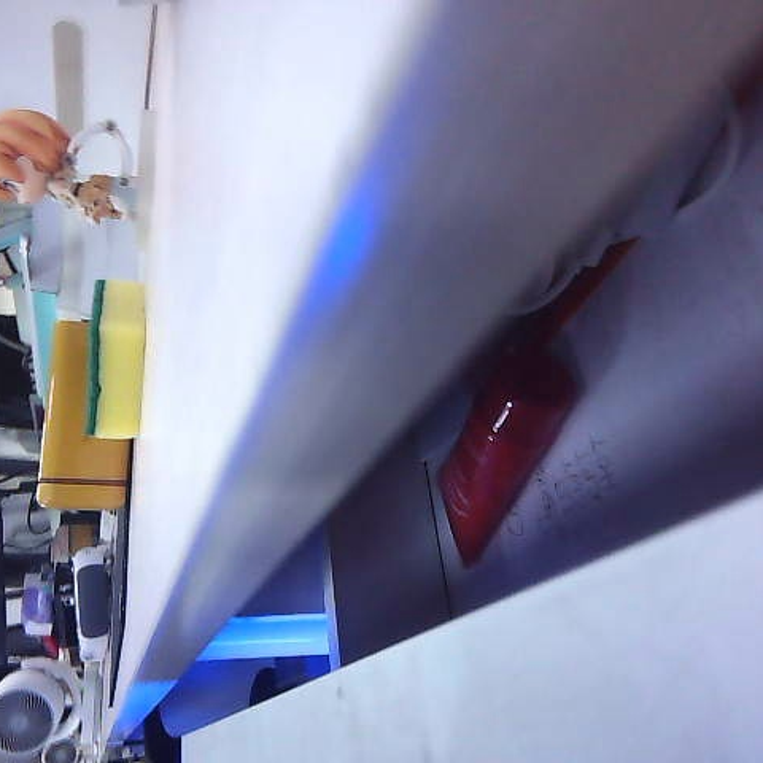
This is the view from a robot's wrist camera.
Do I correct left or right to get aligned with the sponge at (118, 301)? Left
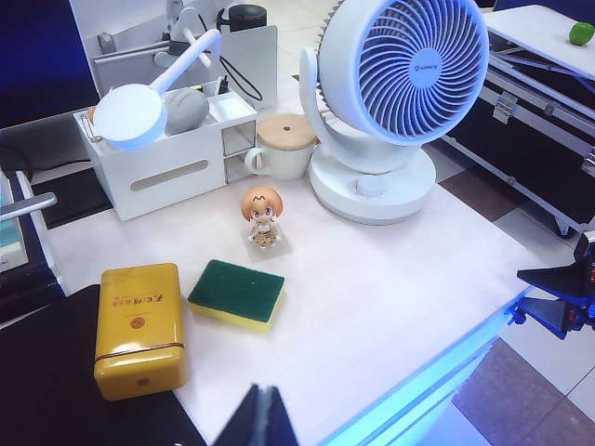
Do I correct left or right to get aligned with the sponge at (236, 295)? Left
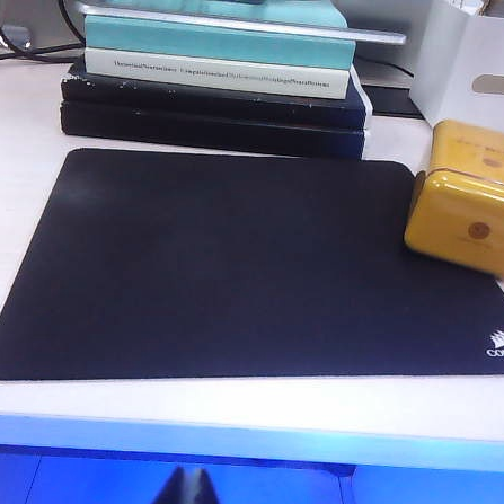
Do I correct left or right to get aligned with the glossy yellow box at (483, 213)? Right
